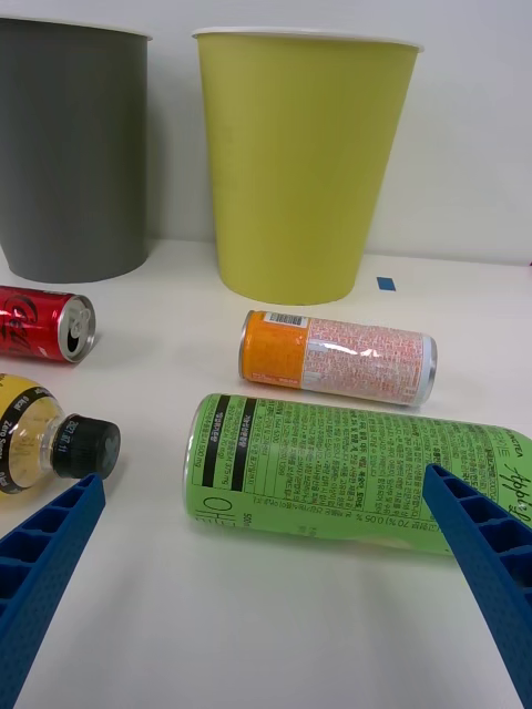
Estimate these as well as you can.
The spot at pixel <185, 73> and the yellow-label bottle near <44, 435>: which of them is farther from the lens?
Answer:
the spot at pixel <185, 73>
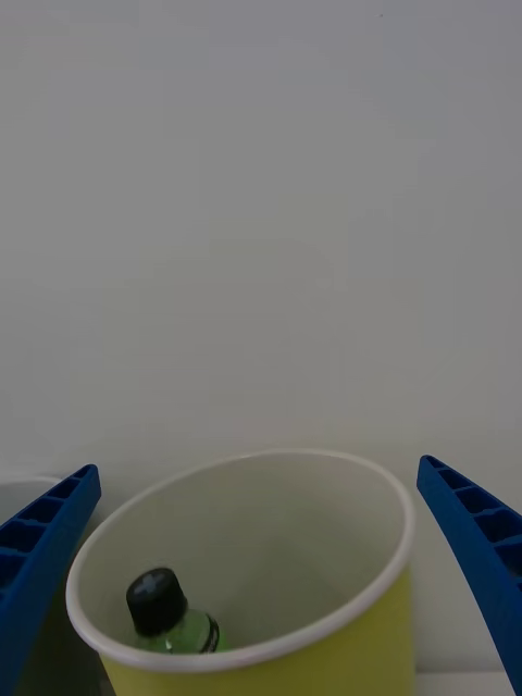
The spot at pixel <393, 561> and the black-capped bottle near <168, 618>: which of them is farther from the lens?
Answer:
the black-capped bottle near <168, 618>
